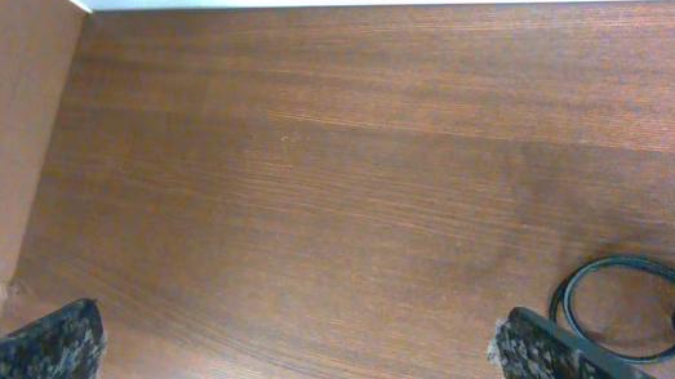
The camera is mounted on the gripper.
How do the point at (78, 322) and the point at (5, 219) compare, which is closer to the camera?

the point at (78, 322)

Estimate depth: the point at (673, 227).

15.0 inches

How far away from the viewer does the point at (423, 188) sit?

17.3 inches

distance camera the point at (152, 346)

19.2 inches

